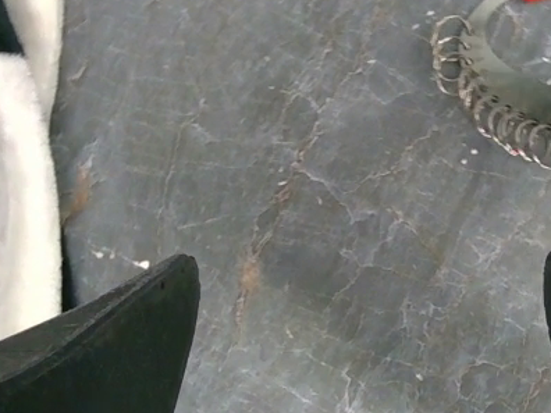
Question: What is the distance between the camera and the surface at [238, 370]? Give it in cm. Roughly is fine. Answer in a sentence.
Answer: Measured from the camera, the surface at [238, 370] is 32 centimeters away.

Question: Estimate depth: the surface at [372, 355]. Give it in cm. Roughly is fine. Answer in a sentence.
Answer: The distance from the camera to the surface at [372, 355] is 31 centimeters.

Question: What is the distance between the surface at [397, 206] and the surface at [14, 317], measured point to point? Give it in cm. Roughly is fine. Answer in a sentence.
Answer: The actual distance between the surface at [397, 206] and the surface at [14, 317] is close to 19 centimeters.

Question: distance from camera to the surface at [377, 39]? Give it in cm. Roughly is fine. Answer in a sentence.
Answer: From the look of it, the surface at [377, 39] is 31 centimeters from the camera.

Question: Depth reading at the surface at [14, 395]? Give it in cm. Roughly is fine. Answer in a sentence.
Answer: Seen from the camera, the surface at [14, 395] lies at a depth of 8 centimeters.

Question: How far into the scene is the surface at [39, 106], counting from the camera? Give it in cm. Roughly is fine. Answer in a sentence.
Answer: The surface at [39, 106] has a depth from the camera of 31 centimeters.

